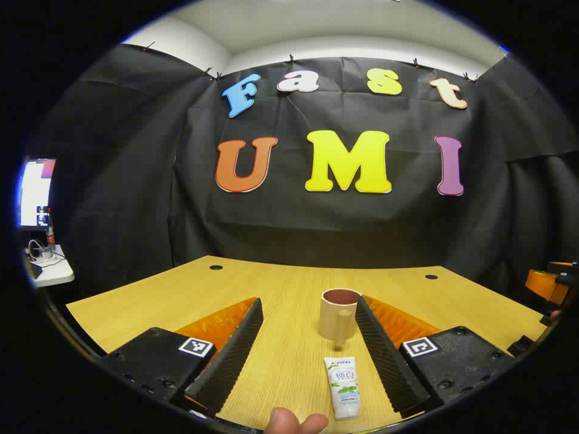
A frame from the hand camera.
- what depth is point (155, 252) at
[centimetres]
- Approximately 81.4 cm.
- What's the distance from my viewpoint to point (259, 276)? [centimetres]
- Close to 59.4 cm.
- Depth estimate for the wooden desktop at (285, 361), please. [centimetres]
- Around 21.2 cm.
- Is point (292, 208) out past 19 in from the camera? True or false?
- true
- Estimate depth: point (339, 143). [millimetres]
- I'd estimate 742 mm.
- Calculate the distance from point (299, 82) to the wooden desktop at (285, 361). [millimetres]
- About 1315 mm apart.
